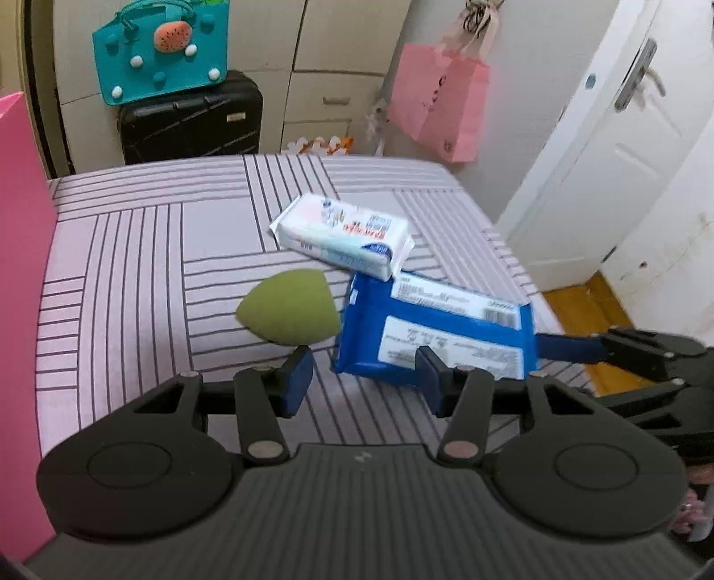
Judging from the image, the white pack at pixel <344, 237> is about 0.089 m long.
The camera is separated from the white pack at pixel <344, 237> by 0.205 m.
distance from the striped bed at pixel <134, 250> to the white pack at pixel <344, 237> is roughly 0.143 m
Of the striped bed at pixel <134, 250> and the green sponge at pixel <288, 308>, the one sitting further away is the striped bed.
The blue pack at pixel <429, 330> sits 0.191 m from the camera.
